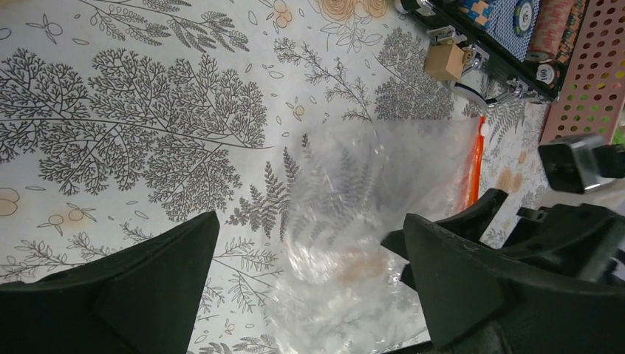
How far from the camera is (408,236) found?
0.14m

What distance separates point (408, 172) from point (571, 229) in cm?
15.9

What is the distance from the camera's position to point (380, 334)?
36.4 centimetres

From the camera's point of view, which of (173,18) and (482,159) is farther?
(482,159)

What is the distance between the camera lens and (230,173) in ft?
0.73

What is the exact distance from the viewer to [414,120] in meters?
0.32

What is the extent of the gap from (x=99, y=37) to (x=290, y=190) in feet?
0.51

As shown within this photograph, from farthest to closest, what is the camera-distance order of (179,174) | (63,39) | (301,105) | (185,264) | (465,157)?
(465,157), (301,105), (179,174), (63,39), (185,264)

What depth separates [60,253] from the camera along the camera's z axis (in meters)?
0.18

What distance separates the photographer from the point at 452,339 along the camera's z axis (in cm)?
9.6

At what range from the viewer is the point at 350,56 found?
0.26m

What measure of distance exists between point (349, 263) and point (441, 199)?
0.14m

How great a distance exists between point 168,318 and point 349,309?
258mm

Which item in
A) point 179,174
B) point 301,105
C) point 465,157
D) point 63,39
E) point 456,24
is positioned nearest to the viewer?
point 63,39

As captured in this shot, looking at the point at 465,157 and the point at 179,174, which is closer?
the point at 179,174

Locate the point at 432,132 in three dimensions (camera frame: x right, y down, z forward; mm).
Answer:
(128, -47, 337)

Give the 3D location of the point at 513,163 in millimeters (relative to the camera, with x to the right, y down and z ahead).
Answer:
(290, -19, 455)

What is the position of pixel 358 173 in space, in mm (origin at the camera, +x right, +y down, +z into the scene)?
(42, -3, 291)

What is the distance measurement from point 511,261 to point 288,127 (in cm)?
17.9

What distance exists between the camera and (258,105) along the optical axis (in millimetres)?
224

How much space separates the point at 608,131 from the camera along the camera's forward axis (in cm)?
41.2

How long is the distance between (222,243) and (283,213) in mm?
52

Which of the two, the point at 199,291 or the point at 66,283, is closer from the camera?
the point at 66,283
